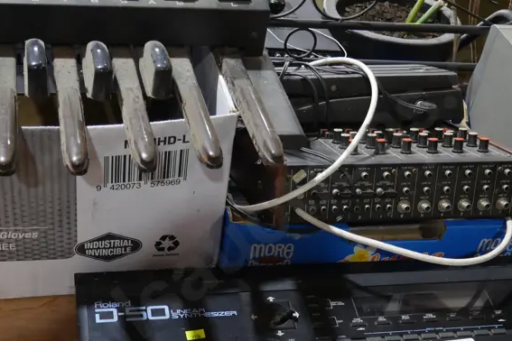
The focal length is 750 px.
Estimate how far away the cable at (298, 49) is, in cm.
117.1
